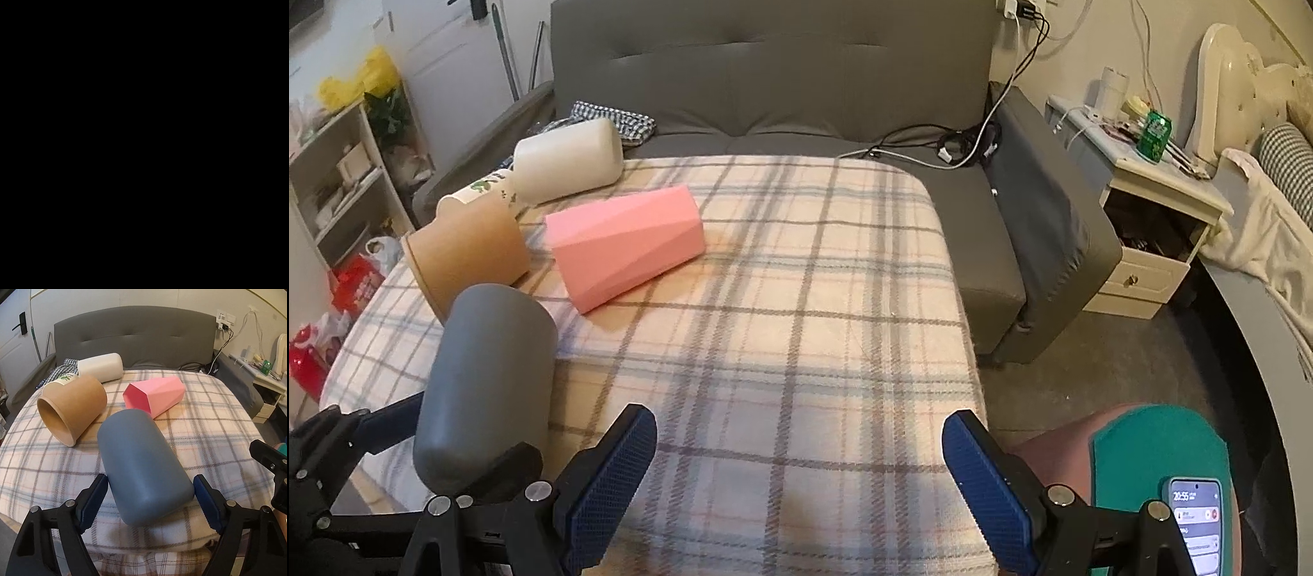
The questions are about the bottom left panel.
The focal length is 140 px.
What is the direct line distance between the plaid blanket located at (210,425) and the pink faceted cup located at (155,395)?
11.3 cm
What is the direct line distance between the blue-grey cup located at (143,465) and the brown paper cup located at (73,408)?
11.7 cm
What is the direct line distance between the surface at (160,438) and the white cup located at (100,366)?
23.6 cm
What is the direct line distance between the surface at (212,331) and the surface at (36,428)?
102.7 cm
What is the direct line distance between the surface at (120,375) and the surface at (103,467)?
22.8 cm
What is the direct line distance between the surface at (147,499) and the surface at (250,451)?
10.8 cm
